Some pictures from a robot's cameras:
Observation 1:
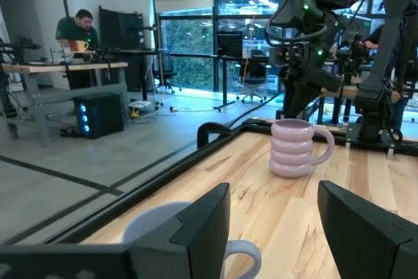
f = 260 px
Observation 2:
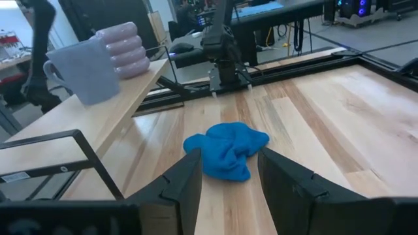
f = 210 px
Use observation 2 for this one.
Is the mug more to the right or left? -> Left
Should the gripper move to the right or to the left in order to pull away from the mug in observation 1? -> Left
